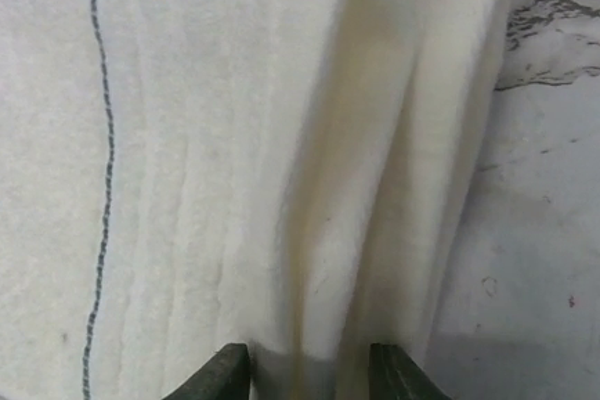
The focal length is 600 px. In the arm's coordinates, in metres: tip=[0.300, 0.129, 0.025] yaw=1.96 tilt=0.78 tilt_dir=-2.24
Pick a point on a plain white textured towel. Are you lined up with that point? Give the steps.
Plain white textured towel: pixel (112, 154)
Where the gripper would land if it went straight down: (311, 356)
Gap right in the image ≈ -0.070 m
Gap up in the image ≈ 0.049 m
Image right, in the arm's axes = (cos(yaw), sin(yaw)) = (cos(1.96), sin(1.96)) = (-0.379, 0.925)
Image up, in the arm's axes = (-sin(yaw), cos(yaw)) = (-0.925, -0.379)
Move = gap right × image right + gap up × image up = -0.070 × (-0.379, 0.925) + 0.049 × (-0.925, -0.379) = (-0.019, -0.083) m
New position = tip + move = (0.300, 0.129) + (-0.019, -0.083) = (0.281, 0.046) m
Distance to move = √((-0.019)² + (-0.083)²) = 0.085 m
Lined up (within 0.02 m)? 0.085 ≥ 0.02, so no
